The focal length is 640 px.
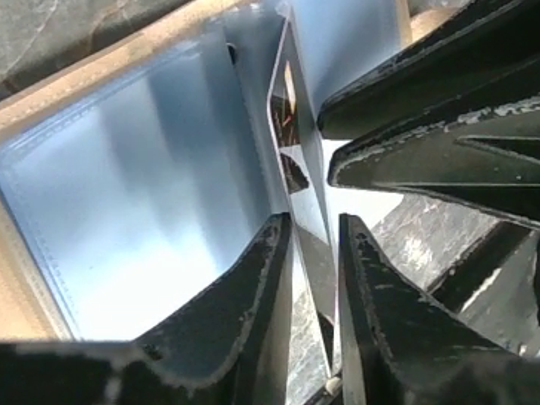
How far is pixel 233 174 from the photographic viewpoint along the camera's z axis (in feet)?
0.564

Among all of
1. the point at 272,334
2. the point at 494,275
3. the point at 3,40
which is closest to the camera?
the point at 272,334

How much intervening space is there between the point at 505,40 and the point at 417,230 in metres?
0.118

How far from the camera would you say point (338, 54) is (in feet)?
0.615

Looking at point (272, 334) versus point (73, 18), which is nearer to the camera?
point (272, 334)

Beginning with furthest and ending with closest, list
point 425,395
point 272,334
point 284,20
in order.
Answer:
point 284,20, point 272,334, point 425,395

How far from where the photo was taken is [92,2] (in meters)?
0.135

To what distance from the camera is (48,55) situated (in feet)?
0.431

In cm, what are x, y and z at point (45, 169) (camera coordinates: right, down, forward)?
(-4.5, -0.7, 13.3)

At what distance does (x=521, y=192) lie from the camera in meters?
0.183

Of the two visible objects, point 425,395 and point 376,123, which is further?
point 376,123

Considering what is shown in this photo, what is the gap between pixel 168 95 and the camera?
148 millimetres

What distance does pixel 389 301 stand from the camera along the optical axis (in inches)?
3.67

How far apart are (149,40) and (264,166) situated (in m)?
0.051

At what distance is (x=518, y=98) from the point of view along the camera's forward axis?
14.7 cm

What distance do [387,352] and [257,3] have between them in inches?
4.40

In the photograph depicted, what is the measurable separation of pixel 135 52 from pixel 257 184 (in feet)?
0.177

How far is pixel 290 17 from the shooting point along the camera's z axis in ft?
0.553

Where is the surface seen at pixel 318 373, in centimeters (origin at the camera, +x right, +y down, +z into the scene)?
(1.9, 6.3, 24.3)

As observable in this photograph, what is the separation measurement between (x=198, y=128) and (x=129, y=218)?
2.7cm

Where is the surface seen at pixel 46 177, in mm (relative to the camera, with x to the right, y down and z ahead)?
(-45, -5, 134)

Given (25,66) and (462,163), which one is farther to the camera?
(462,163)

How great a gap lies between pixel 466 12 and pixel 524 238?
0.770 feet
